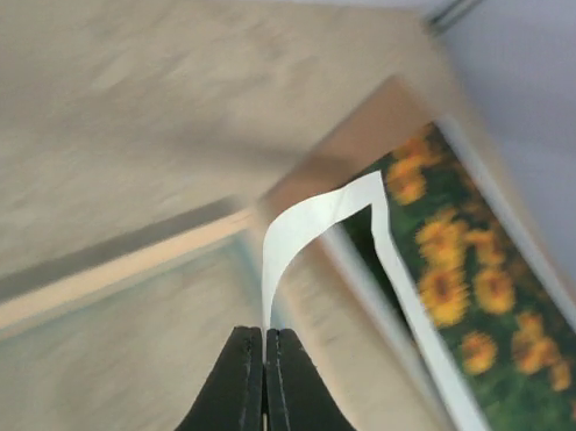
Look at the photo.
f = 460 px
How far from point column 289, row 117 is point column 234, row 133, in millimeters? 71
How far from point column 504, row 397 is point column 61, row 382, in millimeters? 426
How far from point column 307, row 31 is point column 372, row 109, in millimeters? 118
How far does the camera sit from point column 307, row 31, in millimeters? 519
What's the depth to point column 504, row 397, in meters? 0.485
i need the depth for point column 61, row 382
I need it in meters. 0.272
